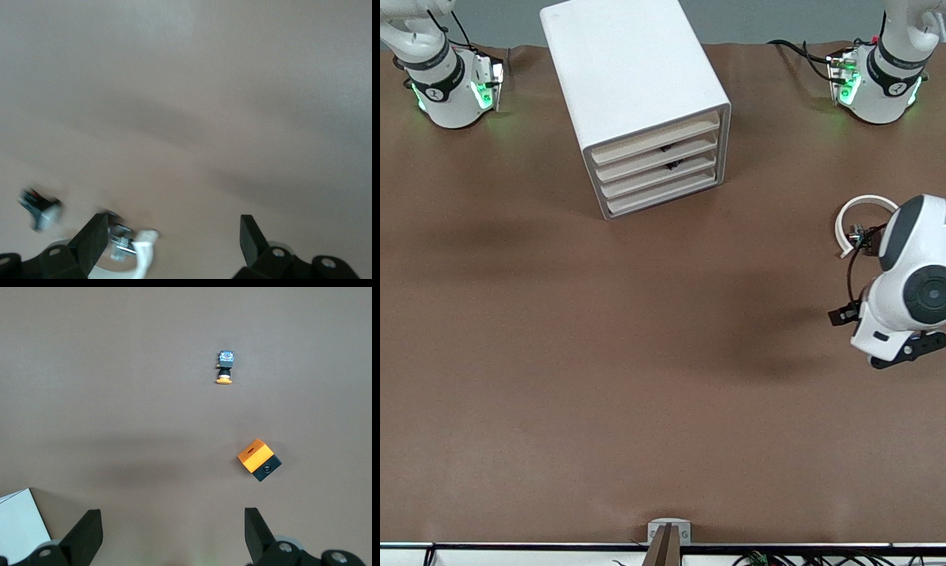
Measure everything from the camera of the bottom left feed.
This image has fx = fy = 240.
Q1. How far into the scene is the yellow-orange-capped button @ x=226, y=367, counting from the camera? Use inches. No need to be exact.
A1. 23 in.

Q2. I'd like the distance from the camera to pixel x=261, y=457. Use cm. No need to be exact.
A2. 58 cm.

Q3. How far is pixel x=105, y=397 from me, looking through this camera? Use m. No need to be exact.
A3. 0.64 m.

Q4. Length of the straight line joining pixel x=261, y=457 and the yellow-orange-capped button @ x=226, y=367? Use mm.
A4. 235 mm.

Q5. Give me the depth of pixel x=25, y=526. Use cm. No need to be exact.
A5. 62 cm.

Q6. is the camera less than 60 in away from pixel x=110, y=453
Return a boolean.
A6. True

